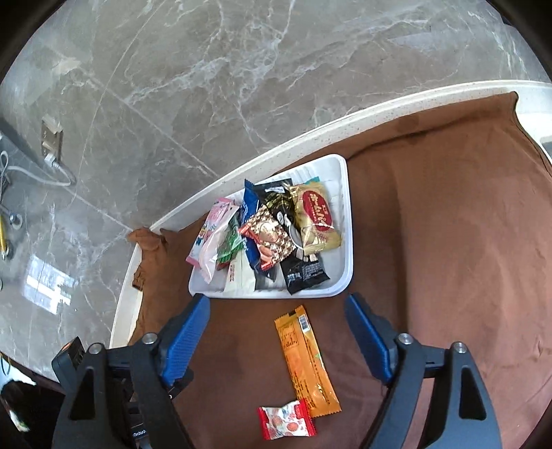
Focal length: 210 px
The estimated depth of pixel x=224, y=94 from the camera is 24.8 cm.
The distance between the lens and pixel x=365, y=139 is 25.7 cm.
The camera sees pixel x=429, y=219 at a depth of 18.5 cm.
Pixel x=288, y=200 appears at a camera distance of 25.1 cm.
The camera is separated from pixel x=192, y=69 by 21.0 cm.
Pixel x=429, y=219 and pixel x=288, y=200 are 16.6 cm apart.
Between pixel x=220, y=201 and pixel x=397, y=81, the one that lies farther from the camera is pixel x=220, y=201.
